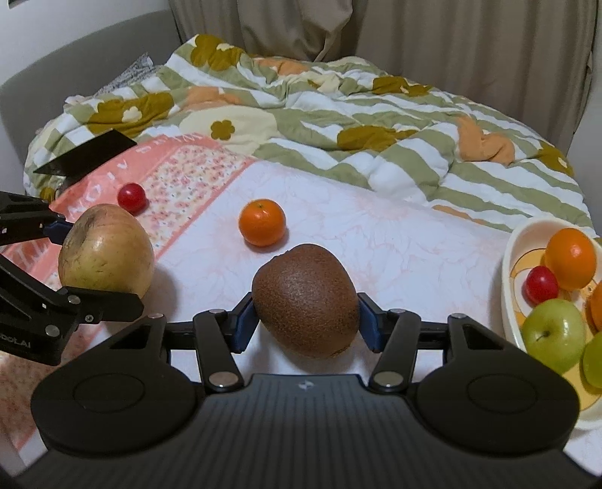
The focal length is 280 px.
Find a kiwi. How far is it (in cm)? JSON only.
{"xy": [304, 292], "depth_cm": 11.7}
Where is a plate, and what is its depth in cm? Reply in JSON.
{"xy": [527, 242], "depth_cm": 19.4}
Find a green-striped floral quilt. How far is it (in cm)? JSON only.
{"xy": [352, 123], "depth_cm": 69.9}
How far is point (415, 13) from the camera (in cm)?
85.7
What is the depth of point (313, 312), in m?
0.114
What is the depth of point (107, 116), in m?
0.722
